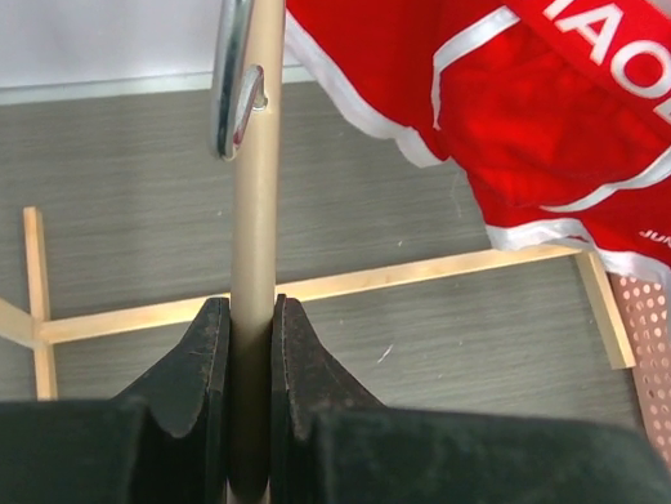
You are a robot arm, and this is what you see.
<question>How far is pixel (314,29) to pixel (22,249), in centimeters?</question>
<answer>about 40.3 centimeters</answer>
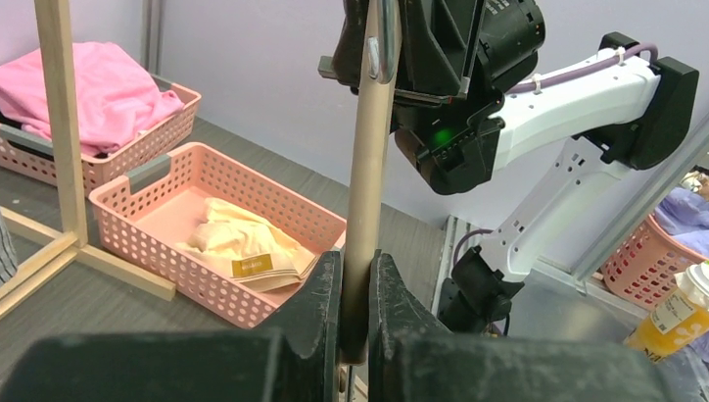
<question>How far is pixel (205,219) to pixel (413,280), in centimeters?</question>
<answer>about 35.0 centimeters</answer>
